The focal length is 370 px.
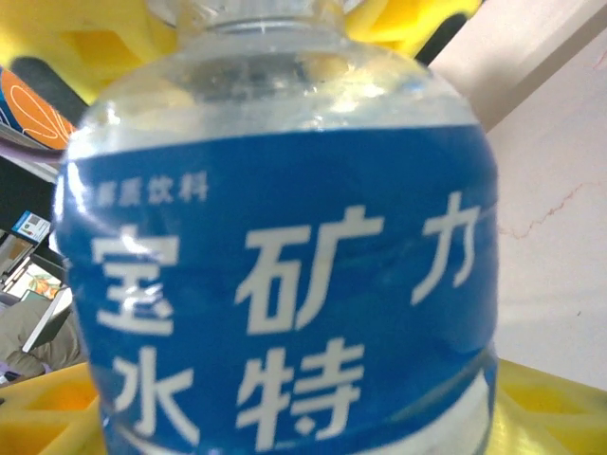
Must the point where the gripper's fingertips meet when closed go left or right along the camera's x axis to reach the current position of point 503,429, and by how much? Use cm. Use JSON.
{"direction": "right", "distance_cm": 3.3}

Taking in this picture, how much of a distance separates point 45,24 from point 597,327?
40.9 centimetres

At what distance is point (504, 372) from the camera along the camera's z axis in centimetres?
7.8

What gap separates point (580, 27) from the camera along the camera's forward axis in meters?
0.536

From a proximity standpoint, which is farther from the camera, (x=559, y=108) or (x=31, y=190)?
(x=31, y=190)

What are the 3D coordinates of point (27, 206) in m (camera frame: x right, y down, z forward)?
(-0.543, -0.042, 0.729)

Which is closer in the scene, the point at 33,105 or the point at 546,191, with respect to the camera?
the point at 546,191

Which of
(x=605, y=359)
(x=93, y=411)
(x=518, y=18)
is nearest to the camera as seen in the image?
(x=93, y=411)

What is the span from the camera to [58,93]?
0.206 feet

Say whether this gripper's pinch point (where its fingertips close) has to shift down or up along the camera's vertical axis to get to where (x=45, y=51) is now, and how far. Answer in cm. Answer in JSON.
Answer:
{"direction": "up", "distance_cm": 5.7}

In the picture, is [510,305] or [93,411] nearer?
[93,411]

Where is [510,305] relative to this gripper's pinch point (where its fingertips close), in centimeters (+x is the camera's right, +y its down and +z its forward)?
(21.9, 4.9, 29.6)

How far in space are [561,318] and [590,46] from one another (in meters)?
0.384

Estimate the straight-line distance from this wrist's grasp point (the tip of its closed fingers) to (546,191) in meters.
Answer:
0.444

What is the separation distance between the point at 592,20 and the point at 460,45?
7.05 inches

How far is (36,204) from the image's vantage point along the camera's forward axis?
0.738 meters

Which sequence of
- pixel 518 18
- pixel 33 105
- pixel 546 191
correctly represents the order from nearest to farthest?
1. pixel 546 191
2. pixel 518 18
3. pixel 33 105

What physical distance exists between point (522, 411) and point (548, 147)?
1.632ft

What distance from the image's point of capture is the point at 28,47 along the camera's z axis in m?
0.048

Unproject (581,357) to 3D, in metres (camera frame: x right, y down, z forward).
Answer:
(0.239, 0.111, 0.314)

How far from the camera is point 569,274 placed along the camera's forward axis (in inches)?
14.10

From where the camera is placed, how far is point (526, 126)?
50.7 centimetres

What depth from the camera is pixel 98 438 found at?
58mm

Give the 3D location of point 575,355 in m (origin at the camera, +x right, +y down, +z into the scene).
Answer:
(0.236, 0.111, 0.319)

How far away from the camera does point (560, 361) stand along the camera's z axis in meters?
0.325

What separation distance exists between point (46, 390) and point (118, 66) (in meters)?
0.059

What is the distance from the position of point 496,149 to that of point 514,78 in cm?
14.0
